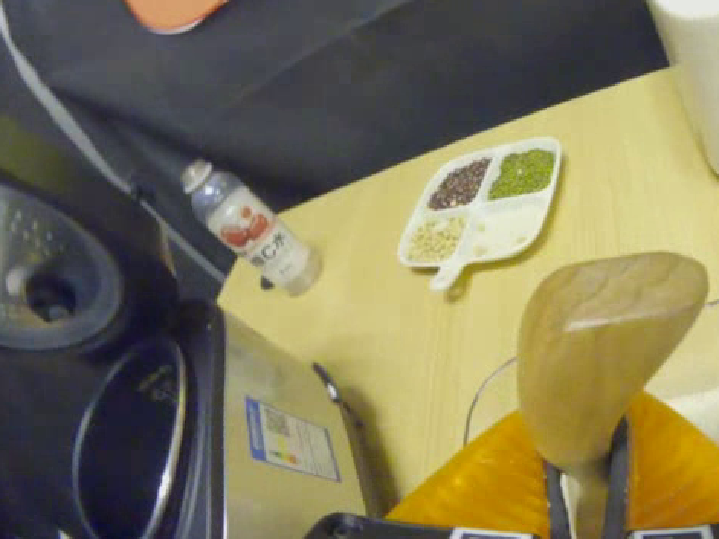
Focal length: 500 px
The depth of point column 235, row 72 is 27 inches.
The camera is separated from point column 492, row 347 by 14 inches.
Of point column 414, row 304 and point column 634, row 538, the camera is closer to point column 634, row 538.
The depth of point column 712, row 290 is 10 inches.
Point column 522, row 135 is at a depth of 20 inches.
The camera is separated from point column 444, row 370 by 15 inches.
